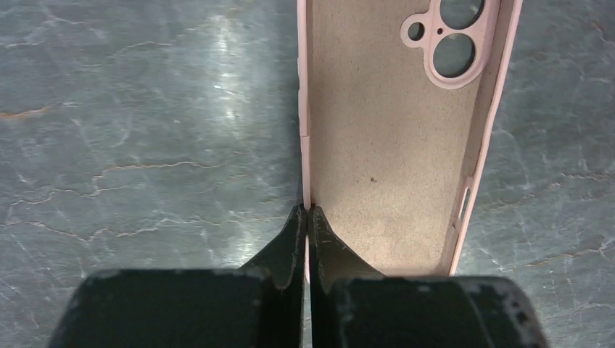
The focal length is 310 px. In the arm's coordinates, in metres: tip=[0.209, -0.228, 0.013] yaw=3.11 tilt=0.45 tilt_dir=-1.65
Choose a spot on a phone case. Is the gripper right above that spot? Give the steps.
Phone case: at (398, 112)
Spot straight below the gripper: (308, 207)
Error right in the picture ≈ 0.037 m
Error up in the picture ≈ 0.048 m
Picture right, in the arm's axes = (cos(yaw), sin(yaw)) = (cos(3.11), sin(3.11)) = (-1.000, 0.032)
Picture up, in the arm's axes = (-sin(yaw), cos(yaw)) = (-0.032, -1.000)
Move = error right × picture right + error up × picture up = 0.037 × (-1.000, 0.032) + 0.048 × (-0.032, -1.000) = (-0.039, -0.047) m
Goal = tip + move = (0.209, -0.228) + (-0.039, -0.047) = (0.170, -0.275) m
Length of the move = √((-0.039)² + (-0.047)²) = 0.061 m
Lined up (within 0.02 m)? 0.061 ≥ 0.02, so no
